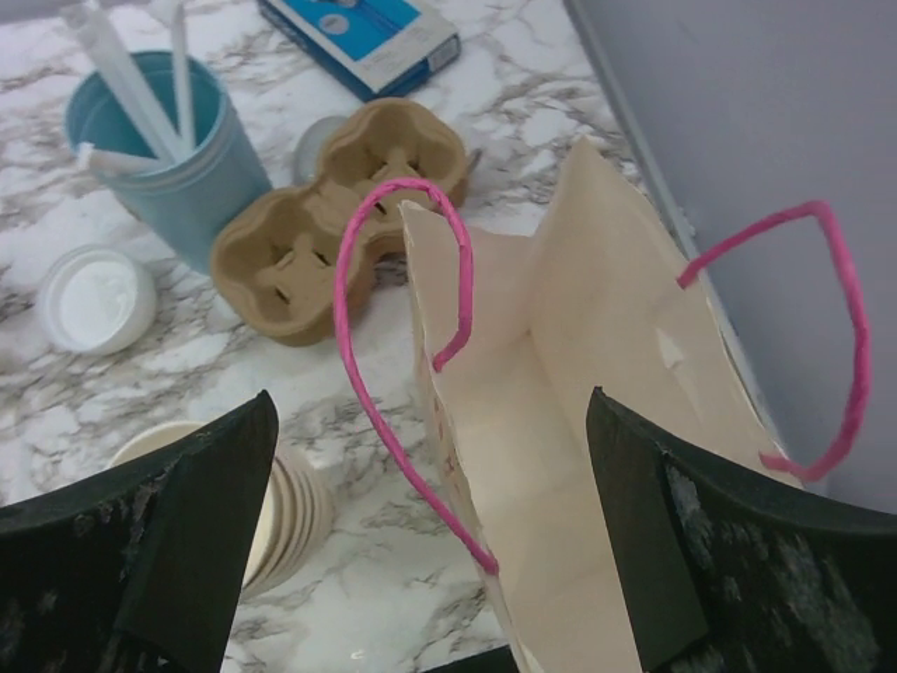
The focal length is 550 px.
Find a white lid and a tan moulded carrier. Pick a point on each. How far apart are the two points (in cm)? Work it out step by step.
White lid: pixel (98, 295), depth ~ 46.0 cm
Tan moulded carrier: pixel (275, 253), depth ~ 44.8 cm
Difference in the image plane ~ 15.8 cm
Depth difference = 46.0 - 44.8 = 1.2 cm
Distance = sqrt(difference in the image plane**2 + depth difference**2) = sqrt(15.8**2 + 1.2**2) = 15.8 cm
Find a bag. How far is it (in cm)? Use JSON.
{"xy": [578, 307], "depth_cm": 32.9}
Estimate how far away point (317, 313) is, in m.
0.398
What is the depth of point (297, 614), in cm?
41.4
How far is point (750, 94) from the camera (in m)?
0.430
